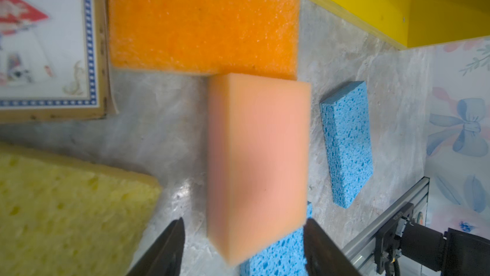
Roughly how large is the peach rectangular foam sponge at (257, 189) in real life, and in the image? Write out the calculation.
True size: about 9.9 cm
Edge pixels: (256, 252), (259, 76)
Apparent size = sqrt((259 - 256)^2 + (252 - 76)^2) = 176 px
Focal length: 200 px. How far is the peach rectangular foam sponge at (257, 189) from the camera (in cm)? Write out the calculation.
Distance = focal length * true size / apparent size = 200 * 9.9 / 176 = 11.2 cm
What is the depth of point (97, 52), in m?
0.074
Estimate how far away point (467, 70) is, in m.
0.521
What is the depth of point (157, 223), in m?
0.111
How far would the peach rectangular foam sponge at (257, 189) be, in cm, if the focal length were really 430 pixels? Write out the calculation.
Distance = focal length * true size / apparent size = 430 * 9.9 / 176 = 24.2 cm
